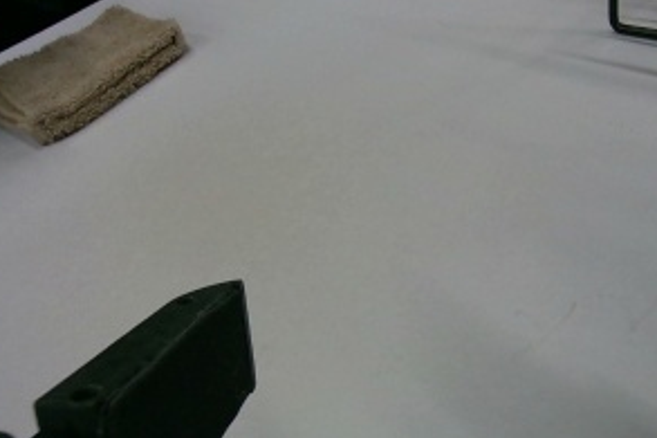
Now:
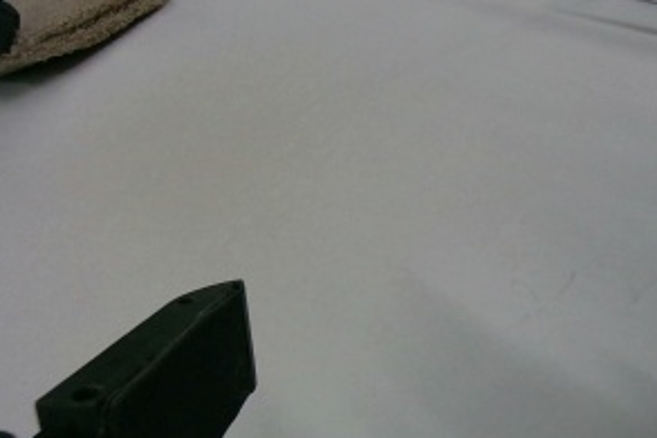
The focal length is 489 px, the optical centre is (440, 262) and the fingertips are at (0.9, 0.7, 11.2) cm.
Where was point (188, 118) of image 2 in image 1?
[207, 159]
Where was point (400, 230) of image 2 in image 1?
[408, 263]
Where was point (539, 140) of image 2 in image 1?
[540, 175]
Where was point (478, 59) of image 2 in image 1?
[482, 99]
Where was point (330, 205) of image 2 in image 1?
[342, 240]
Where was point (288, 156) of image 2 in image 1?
[302, 193]
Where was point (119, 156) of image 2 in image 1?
[144, 196]
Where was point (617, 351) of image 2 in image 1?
[617, 377]
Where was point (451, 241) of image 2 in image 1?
[458, 274]
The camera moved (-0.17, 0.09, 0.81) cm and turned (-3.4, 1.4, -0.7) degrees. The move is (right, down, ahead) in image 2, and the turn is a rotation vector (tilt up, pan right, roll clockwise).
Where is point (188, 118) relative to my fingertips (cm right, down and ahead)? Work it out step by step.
In image 1: (207, 159)
Lens distortion: small
With the camera's turn undone = (207, 159) rotated by (3.4, -1.4, 0.7) degrees = (190, 124)
Shift in y = 124 − 118 = 6 px, too small to triangulate
Depth by eye ≈ 24.9 cm
Right of the camera ≈ -13.0 cm
Down from the camera ≈ -7.4 cm
Offset = (right, down, depth) − fingertips = (-13.0, -7.4, 24.9) − (0.9, 0.7, 11.2) = (-13.9, -8.1, 13.7) cm
Between the fingers? no
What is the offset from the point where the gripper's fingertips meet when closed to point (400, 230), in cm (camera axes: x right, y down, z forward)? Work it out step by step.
In image 1: (408, 263)
Lens distortion: small
With the camera's turn undone = (408, 263) rotated by (3.4, -1.4, 0.7) degrees = (396, 233)
Shift in x = 396 − 400 = -4 px, too small to triangulate
Depth by eye ≈ 17.3 cm
Right of the camera = (x − centre x) × depth ÷ focal length = (400 − 440) × 17.3 ÷ 489 = -1.4 cm
Down from the camera = (y − centre y) × depth ÷ focal length = (230 − 262) × 17.3 ÷ 489 = -1.1 cm
Offset = (right, down, depth) − fingertips = (-1.4, -1.1, 17.3) − (0.9, 0.7, 11.2) = (-2.3, -1.8, 6.1) cm
Between the fingers? no
